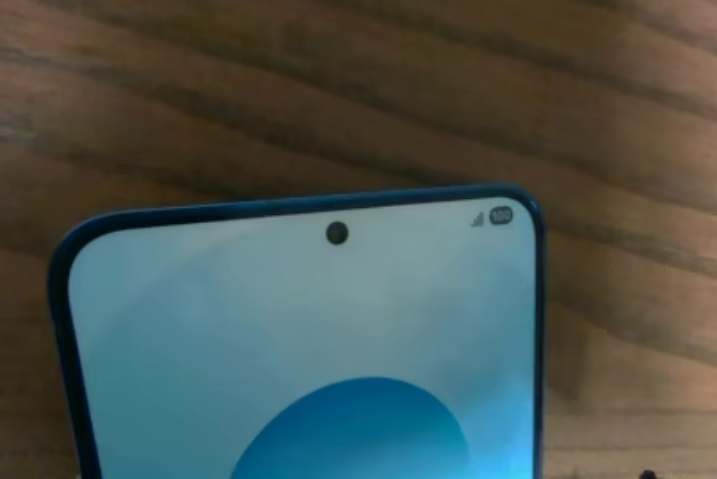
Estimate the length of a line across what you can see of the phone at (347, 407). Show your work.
Real size: about 7.4 cm
Edges: (70, 407), (539, 407)
Apparent size = 539 - 70 = 469 px
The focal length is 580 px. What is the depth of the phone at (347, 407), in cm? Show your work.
Depth = focal length * real size / apparent size = 580 * 7.4 / 469 = 9.2 cm
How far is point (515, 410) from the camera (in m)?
0.099
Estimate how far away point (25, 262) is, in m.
0.086
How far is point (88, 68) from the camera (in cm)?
8.3
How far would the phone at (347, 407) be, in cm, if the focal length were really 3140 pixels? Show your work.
Depth = focal length * real size / apparent size = 3140 * 7.4 / 469 = 49.5 cm
